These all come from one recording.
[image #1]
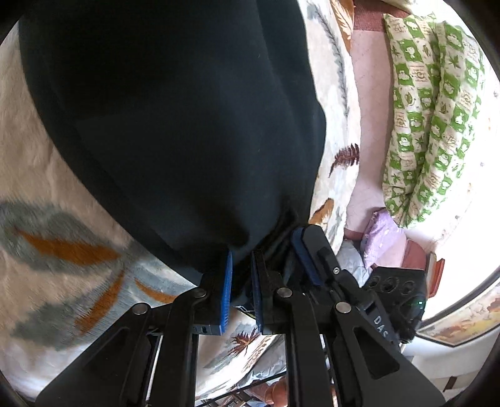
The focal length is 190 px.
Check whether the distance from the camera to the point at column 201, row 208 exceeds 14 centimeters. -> No
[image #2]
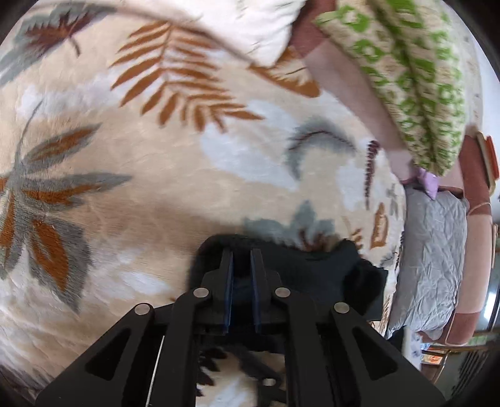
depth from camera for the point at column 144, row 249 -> 11.8 centimeters
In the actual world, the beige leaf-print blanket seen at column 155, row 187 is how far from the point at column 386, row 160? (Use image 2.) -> 59.2 centimeters
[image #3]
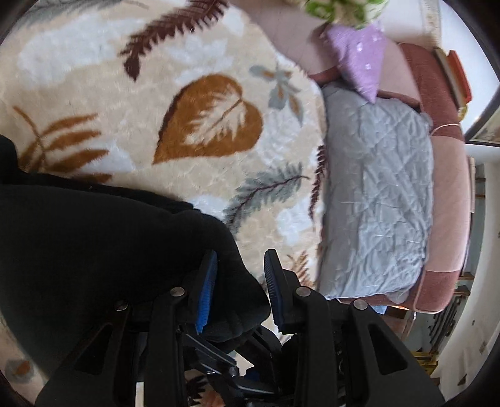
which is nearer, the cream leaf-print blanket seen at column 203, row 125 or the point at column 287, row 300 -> The point at column 287, row 300
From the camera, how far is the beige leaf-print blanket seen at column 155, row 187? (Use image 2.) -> 12.8 centimeters
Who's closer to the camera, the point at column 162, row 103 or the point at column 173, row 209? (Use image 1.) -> The point at column 162, row 103
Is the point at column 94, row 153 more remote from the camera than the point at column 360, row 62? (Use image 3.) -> No
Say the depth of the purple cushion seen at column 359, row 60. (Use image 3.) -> 28.0 centimeters
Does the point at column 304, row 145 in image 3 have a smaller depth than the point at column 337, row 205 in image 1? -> Yes
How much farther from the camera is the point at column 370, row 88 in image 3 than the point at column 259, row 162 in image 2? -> 15.4 centimeters
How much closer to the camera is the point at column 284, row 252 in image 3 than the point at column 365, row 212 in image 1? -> 20.5 centimeters
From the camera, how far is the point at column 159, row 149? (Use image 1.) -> 6.7 centimeters
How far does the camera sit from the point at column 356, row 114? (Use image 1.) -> 32.1 centimeters
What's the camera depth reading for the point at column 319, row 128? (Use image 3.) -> 41.0 centimeters
